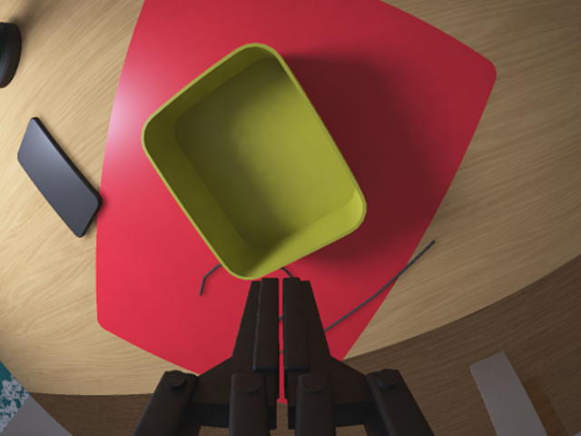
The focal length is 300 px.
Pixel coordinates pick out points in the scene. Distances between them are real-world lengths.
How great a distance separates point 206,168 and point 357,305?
0.656 feet

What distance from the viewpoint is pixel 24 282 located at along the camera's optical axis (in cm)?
35.7

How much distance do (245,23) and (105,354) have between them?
19.24 inches

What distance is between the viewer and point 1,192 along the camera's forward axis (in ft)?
0.98

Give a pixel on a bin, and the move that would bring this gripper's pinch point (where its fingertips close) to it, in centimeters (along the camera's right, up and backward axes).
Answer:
[253,163], offset (-2.8, 7.0, -15.6)

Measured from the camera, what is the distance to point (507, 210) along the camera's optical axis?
24.5 centimetres

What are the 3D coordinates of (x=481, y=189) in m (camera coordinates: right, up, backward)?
(0.177, 0.027, -0.241)

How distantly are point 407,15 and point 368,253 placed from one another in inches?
8.46

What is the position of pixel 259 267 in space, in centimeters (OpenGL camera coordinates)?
(-2.6, -4.0, -24.3)

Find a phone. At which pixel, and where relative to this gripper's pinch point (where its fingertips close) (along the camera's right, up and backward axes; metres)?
[58,178], offset (-0.260, 0.069, -0.175)

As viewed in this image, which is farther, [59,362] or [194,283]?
[59,362]

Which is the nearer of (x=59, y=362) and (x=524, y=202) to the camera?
(x=524, y=202)

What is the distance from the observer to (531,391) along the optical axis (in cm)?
136.1

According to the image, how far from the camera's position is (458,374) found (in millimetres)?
1432

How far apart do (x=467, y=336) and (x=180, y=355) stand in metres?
1.51

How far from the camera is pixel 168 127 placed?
0.23 metres

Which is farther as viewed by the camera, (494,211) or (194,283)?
(194,283)

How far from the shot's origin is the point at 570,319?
1239 mm

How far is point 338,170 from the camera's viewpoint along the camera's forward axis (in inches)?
9.72
